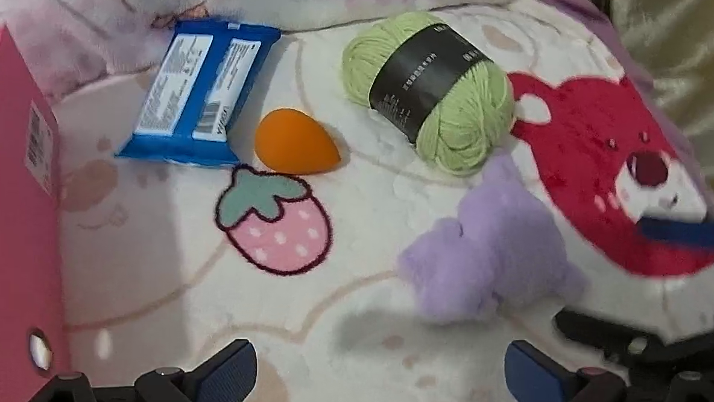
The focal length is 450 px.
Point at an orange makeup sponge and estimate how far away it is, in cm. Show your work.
Pixel: (295, 139)
Edges: (254, 141), (335, 141)
Size in the image = 335 - 254 = 81 px
Actual size: about 5.0 cm
Depth = focal length * actual size / size in the image = 450 * 5.0 / 81 = 27.8 cm
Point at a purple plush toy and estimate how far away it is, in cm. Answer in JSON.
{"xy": [483, 248], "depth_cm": 25.2}
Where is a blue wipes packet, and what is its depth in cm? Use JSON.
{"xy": [199, 95], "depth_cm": 26.9}
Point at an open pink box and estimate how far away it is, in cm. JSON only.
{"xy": [10, 207], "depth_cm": 17.3}
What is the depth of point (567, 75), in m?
0.366
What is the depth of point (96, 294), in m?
0.231
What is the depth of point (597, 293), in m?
0.284
